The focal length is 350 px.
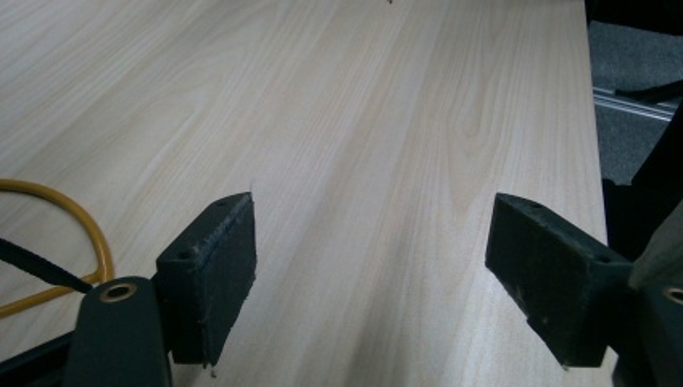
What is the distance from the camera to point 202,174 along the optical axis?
0.18 meters

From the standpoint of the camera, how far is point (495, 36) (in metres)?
0.26

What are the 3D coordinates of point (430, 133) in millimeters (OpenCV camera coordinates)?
(51, -35, 201)

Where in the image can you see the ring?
[89,226]

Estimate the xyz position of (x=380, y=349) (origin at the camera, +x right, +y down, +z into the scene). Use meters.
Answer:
(0.015, 0.061, 0.137)

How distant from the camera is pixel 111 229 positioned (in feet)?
0.54

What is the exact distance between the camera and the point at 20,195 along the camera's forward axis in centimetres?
17.2

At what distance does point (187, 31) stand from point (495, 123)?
0.730 ft

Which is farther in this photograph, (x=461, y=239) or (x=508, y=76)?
(x=508, y=76)

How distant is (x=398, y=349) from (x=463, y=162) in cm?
10.4

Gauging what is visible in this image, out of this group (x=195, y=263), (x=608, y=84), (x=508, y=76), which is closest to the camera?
(x=195, y=263)

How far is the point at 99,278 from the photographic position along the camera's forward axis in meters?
0.15

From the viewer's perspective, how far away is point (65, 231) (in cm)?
16.2

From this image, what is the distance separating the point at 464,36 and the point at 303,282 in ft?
0.71

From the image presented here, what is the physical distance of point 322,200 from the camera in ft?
0.57

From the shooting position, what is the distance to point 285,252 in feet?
0.52

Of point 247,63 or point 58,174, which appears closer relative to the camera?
point 58,174

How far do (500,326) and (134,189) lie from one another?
0.18 meters
